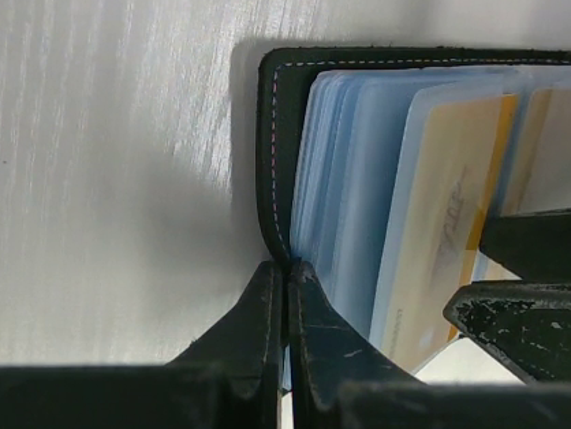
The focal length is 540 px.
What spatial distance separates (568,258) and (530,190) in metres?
0.03

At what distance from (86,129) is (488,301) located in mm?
108

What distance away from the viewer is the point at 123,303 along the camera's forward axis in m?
0.14

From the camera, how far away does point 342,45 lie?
132 millimetres

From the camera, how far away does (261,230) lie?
143mm

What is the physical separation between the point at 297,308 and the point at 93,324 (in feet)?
0.19

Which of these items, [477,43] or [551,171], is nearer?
[477,43]

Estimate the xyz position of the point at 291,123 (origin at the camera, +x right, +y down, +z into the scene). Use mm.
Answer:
(1, -22, 127)

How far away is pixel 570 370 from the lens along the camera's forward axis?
13.3cm

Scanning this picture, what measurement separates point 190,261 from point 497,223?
97 millimetres

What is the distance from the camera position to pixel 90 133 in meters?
0.12

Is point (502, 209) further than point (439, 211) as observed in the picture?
Yes

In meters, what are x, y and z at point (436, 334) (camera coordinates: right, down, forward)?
(0.050, 0.039, 0.177)

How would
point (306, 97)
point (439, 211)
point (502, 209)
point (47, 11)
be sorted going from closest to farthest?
point (47, 11)
point (306, 97)
point (439, 211)
point (502, 209)

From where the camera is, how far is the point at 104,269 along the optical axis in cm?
13.0

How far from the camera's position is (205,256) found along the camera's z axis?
14.0 centimetres

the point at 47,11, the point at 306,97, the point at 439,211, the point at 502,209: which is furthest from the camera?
the point at 502,209

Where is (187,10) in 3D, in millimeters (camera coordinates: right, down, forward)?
(-21, -44, 114)

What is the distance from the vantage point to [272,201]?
0.434 ft

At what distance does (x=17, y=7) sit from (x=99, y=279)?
2.48 inches

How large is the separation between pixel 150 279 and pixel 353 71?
0.237 feet

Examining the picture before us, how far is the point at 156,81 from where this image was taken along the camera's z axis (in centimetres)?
11.7

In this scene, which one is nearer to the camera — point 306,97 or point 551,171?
point 306,97
